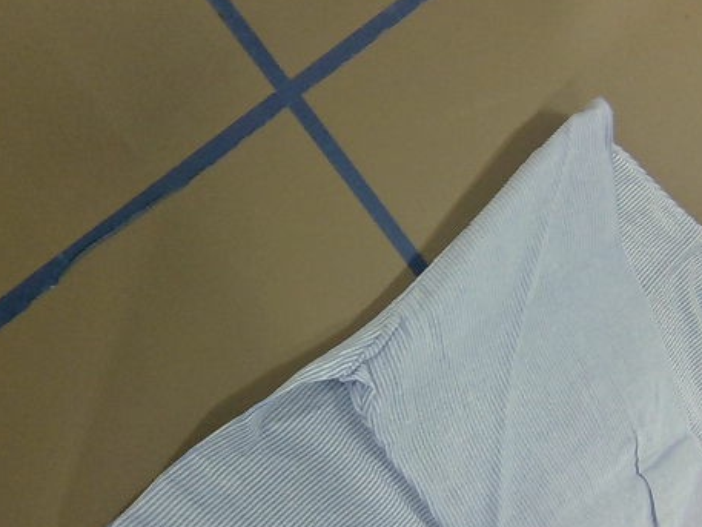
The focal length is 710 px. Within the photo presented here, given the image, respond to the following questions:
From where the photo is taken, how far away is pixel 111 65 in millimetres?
330

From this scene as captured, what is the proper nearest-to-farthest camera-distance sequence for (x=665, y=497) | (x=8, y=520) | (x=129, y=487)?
(x=8, y=520), (x=129, y=487), (x=665, y=497)

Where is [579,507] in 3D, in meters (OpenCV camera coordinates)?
(0.130, 0.139, 0.400)

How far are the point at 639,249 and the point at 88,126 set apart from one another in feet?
1.095

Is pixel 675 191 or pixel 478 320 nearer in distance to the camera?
pixel 478 320

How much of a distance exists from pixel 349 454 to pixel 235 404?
6.3cm

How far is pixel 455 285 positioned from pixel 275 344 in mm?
103

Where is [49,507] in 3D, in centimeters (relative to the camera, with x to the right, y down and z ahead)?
(-12.5, 10.2, 29.3)

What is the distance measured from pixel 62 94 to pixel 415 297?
0.191 meters

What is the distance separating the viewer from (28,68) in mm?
314

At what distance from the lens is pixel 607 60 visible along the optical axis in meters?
0.466

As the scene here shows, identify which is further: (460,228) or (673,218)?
(673,218)

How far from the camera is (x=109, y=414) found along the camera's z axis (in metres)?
0.308

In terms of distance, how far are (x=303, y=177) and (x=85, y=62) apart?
4.42 inches

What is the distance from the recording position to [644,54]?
1.578 feet

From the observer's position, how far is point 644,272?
455 mm

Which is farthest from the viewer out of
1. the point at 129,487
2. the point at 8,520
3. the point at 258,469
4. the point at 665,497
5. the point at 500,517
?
the point at 665,497

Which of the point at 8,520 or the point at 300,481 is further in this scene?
the point at 300,481

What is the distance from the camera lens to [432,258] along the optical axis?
39.0cm

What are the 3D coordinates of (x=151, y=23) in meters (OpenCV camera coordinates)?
(-0.093, -0.112, 0.340)

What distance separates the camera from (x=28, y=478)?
0.291 m

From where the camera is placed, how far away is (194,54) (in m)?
0.347

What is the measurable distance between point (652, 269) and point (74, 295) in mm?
347
